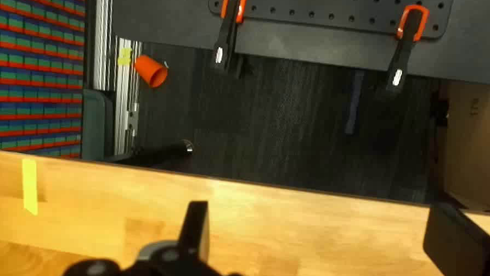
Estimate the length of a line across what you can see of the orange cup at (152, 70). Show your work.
Actual size ≈ 11.3 cm
Endpoints: (138, 56), (164, 82)
Size in the image = sqrt((164 - 138)^2 + (82 - 56)^2) = 37 px
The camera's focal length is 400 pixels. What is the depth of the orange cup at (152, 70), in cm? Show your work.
Distance from the camera = focal length * actual size / size in the image = 400 * 11.3 / 37 = 122.2 cm
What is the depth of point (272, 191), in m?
0.563
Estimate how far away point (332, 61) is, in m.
0.527
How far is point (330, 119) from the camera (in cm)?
124.8
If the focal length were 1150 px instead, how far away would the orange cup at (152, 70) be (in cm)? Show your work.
Distance from the camera = focal length * actual size / size in the image = 1150 * 11.3 / 37 = 351.2 cm
